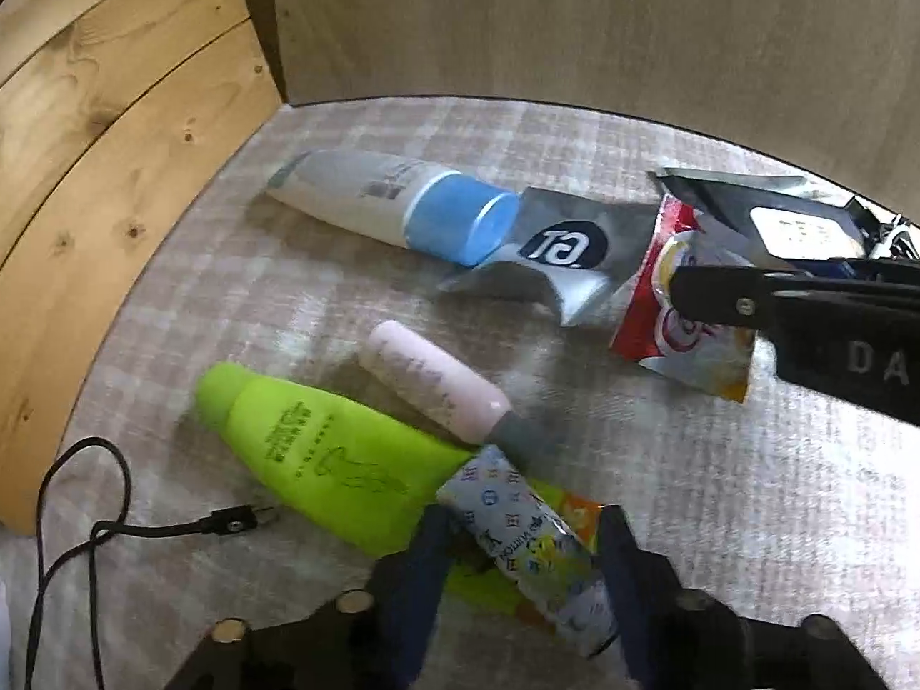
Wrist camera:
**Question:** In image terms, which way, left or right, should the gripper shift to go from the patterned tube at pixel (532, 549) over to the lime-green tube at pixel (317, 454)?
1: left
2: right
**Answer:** 1

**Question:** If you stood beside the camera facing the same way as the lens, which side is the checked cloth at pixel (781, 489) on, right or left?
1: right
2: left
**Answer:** 1

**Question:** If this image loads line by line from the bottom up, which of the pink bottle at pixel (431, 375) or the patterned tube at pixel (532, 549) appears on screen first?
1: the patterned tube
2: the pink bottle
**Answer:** 1

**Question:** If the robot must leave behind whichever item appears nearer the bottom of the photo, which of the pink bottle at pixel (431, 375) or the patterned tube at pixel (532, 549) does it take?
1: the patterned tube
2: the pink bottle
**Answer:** 2

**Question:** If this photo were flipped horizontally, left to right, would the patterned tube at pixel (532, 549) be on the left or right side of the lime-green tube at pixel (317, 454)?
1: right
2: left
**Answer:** 2

